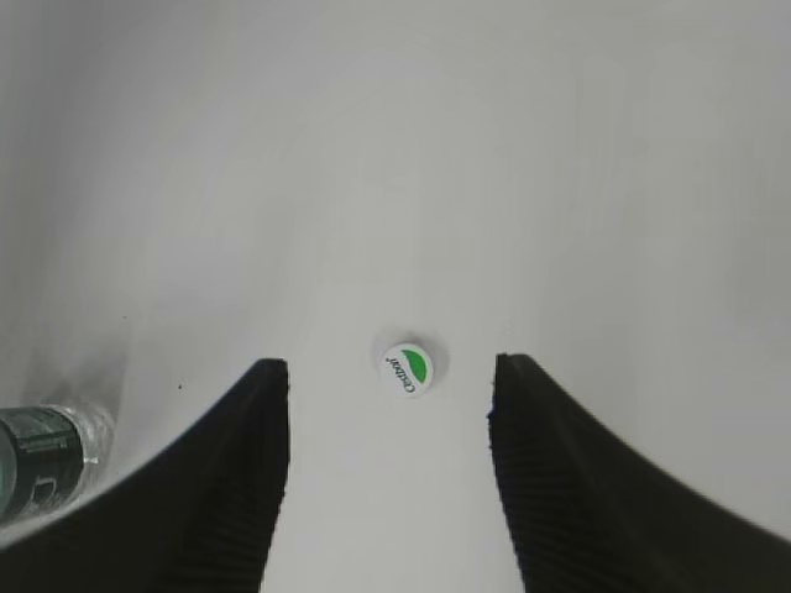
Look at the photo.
**my fingertips and the bottle at pixel (43, 458): how far apart? A rough figure will do.**
10 in.

**How far must the fingertips go to be at the cap at pixel (407, 366)? A rough figure will do.**
9 in.

